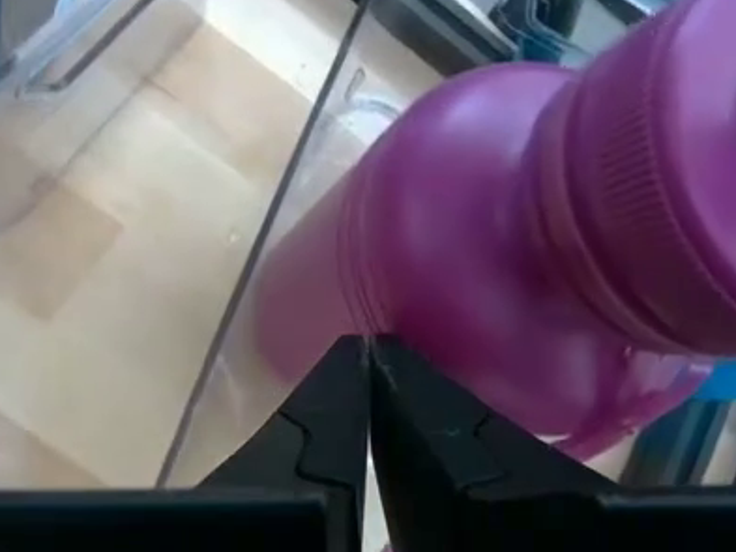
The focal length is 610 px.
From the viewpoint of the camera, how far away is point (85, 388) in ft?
0.67

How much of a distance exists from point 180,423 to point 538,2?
224 millimetres

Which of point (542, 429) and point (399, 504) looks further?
point (542, 429)

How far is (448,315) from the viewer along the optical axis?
10.7 cm

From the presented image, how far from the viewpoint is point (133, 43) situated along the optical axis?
0.754 ft

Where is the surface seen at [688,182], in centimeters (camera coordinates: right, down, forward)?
(3.9, -1.2, 7.8)

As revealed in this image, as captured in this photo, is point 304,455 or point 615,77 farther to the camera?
point 615,77

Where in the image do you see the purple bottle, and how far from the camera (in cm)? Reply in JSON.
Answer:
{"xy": [624, 229], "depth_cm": 8.6}

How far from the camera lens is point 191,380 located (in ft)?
0.72

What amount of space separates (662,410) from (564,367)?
2.8cm

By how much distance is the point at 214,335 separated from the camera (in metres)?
0.22

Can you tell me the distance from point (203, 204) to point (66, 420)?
0.09 metres

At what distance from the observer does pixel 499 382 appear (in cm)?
10.8

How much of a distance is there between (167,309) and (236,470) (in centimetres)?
16.9

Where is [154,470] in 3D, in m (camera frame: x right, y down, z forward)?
(-0.075, 0.068, 0.209)

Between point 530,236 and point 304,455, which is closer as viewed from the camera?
point 304,455

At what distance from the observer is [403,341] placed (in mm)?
111

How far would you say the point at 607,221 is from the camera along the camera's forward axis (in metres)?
0.09
